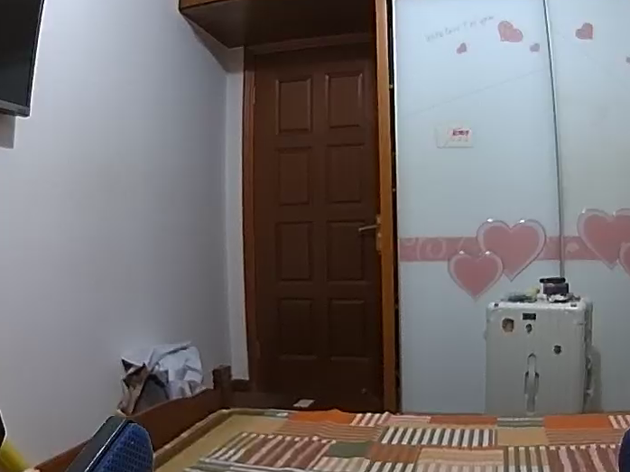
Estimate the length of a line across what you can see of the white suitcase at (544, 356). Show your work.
Actual span: about 37.0 cm
Edge pixels: (486, 356), (589, 357)
Span in pixels = sqrt((589 - 486)^2 + (357 - 356)^2) = 103 px
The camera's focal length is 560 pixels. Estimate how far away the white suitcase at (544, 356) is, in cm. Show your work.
Depth = focal length * actual span / span in pixels = 560 * 37.0 / 103 = 201.2 cm
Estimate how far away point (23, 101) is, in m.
1.39
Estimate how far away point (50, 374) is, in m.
1.62
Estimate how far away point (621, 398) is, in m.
2.19
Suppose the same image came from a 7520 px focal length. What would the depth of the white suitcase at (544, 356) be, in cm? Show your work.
Depth = focal length * actual span / span in pixels = 7520 * 37.0 / 103 = 2701.4 cm
